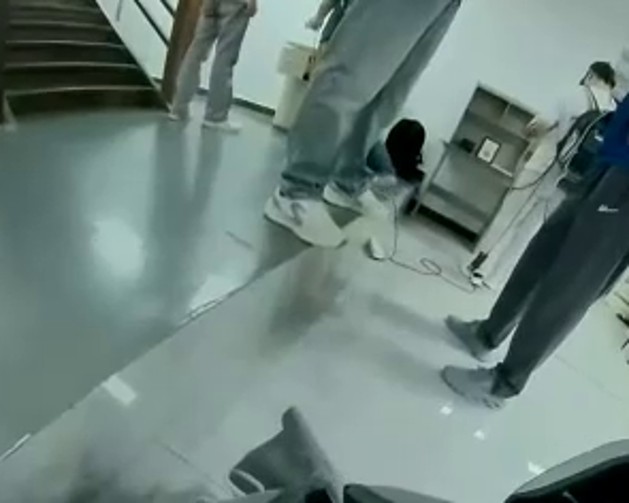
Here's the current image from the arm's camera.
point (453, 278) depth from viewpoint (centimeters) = 203.7
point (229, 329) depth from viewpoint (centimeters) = 73.4
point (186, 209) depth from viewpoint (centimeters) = 97.9
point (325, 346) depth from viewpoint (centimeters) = 104.8
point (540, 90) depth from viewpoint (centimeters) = 245.7
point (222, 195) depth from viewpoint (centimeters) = 116.4
